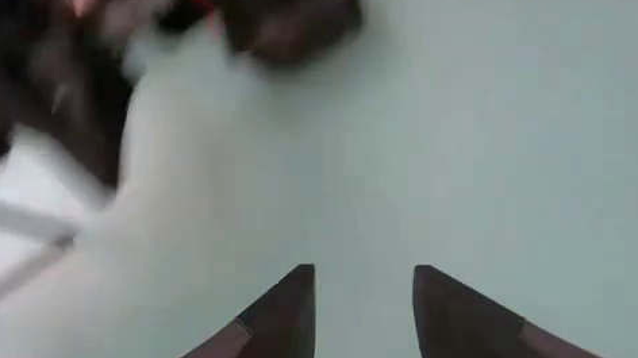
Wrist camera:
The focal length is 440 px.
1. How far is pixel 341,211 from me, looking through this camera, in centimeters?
Roughly 29 centimeters.
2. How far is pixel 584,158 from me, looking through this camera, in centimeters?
Roughly 23 centimeters.
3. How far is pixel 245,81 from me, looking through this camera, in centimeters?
Roughly 36 centimeters.
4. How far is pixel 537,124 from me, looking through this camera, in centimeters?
Roughly 25 centimeters.
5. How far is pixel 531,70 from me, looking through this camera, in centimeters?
Roughly 26 centimeters.
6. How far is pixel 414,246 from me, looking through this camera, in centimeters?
Roughly 26 centimeters.
